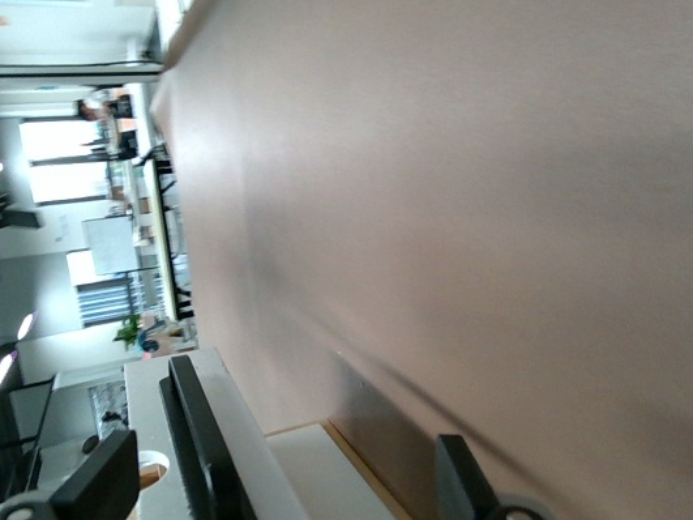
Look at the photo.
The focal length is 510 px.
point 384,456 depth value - 43.5cm
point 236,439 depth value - 30.9cm
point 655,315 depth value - 19.2cm
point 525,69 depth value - 22.9cm
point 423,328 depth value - 34.4cm
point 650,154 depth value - 18.4cm
